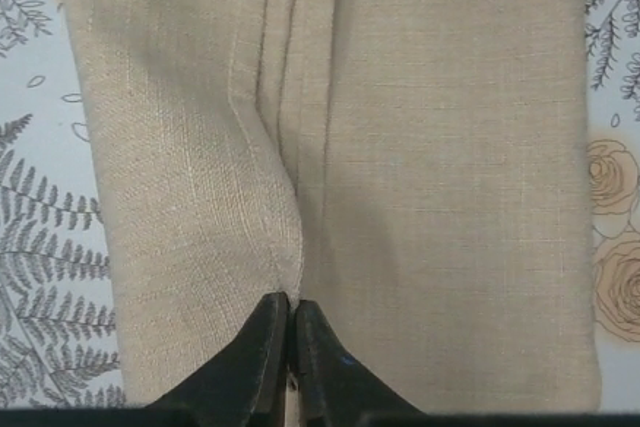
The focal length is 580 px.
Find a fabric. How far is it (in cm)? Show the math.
Position in the image: (332, 76)
Endpoints: (94, 148), (583, 148)
Size in the image = 583 - 94 = 489 px
True size ≈ 15.8 cm
Depth = focal length · true size / size in the image = 580 · 15.8 / 489 = 18.7 cm
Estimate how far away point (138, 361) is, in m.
0.18
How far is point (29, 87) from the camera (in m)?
0.20
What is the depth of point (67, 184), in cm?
20.3
